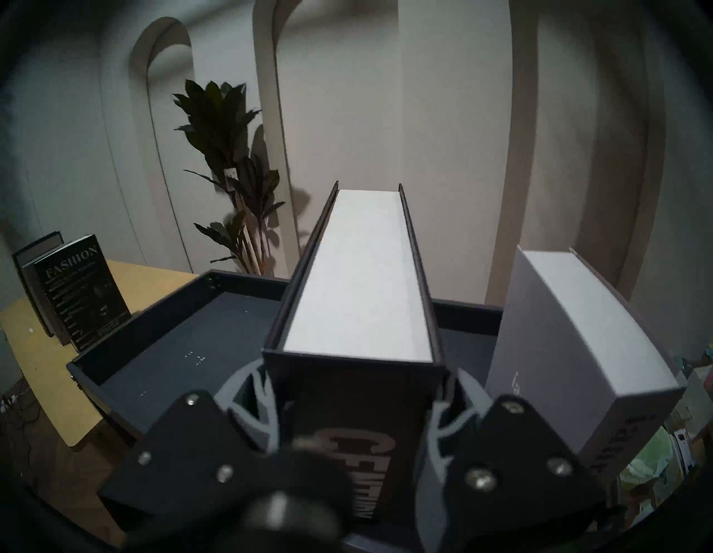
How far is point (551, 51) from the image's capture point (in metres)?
0.996

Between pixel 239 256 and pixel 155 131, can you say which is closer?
pixel 239 256

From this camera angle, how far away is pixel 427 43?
1.044m

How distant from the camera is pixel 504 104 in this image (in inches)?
41.64

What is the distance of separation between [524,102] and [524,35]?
0.339 meters

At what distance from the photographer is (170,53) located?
1610 millimetres

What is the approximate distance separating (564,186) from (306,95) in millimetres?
1523

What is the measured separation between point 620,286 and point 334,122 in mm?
1896

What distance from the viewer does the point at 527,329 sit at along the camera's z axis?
186 millimetres

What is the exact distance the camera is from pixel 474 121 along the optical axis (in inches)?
44.59

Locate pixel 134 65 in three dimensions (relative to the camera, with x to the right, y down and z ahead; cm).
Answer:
(-170.4, -165.7, 160.8)

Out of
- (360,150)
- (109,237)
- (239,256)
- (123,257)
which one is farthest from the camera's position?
(123,257)

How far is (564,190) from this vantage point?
1.269m

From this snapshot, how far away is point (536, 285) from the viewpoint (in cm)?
17.7

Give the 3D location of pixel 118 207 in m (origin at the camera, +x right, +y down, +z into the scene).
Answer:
(-2.145, -0.646, 2.163)

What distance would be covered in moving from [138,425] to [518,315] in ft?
1.315

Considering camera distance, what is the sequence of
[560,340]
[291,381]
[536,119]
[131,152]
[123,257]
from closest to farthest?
[291,381] → [560,340] → [536,119] → [131,152] → [123,257]

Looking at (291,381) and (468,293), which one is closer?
(291,381)

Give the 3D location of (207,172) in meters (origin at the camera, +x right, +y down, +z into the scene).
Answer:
(-1.120, -0.805, 1.968)

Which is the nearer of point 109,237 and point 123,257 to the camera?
point 109,237

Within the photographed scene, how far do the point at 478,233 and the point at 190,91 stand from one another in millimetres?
1605

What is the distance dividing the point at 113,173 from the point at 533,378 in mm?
3097

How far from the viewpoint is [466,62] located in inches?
40.46
